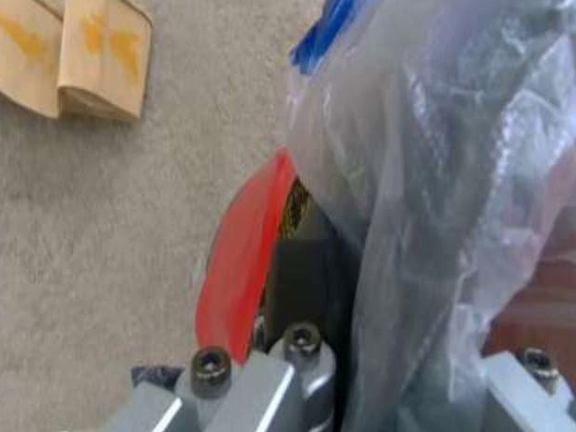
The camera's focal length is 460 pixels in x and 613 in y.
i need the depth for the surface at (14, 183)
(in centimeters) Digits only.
40.0
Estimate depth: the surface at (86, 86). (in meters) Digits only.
0.353
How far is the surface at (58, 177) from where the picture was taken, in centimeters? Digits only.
40.8
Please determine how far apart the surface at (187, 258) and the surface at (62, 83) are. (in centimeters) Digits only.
15.3
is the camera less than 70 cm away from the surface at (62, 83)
yes
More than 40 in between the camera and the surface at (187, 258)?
no
